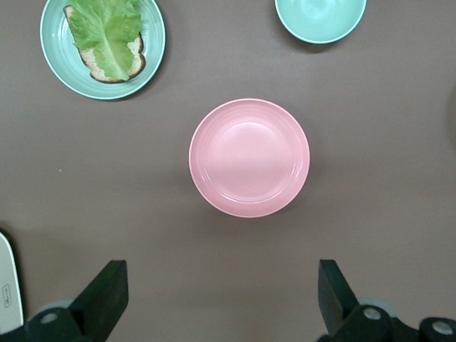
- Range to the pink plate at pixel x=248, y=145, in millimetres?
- 552 mm
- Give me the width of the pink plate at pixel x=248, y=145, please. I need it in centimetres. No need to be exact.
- 20 cm
